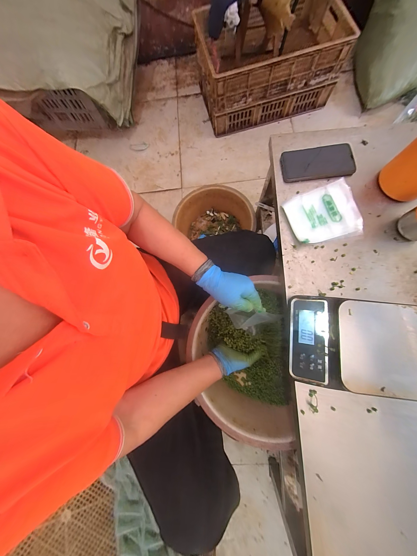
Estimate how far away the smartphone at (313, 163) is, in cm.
41.9
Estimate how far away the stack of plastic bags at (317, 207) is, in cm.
39.6
